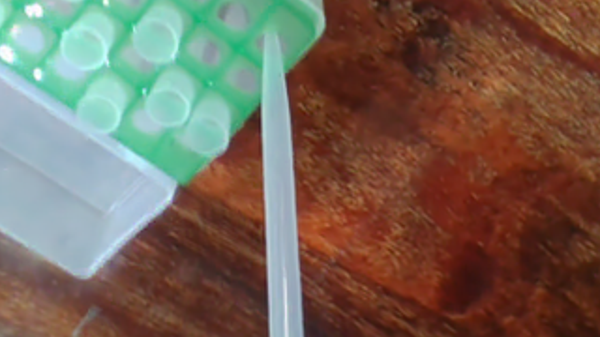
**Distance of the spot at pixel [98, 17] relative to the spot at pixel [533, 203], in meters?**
0.287 m

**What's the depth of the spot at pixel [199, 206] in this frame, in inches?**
Roughly 19.0 in from the viewpoint.

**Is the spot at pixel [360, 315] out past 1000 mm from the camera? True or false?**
false

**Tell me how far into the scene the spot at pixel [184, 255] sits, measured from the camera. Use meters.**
Its depth is about 0.502 m.

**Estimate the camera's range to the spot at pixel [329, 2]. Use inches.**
Estimated at 16.5 in.

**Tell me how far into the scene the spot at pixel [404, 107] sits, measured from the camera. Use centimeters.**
About 44.6 cm.

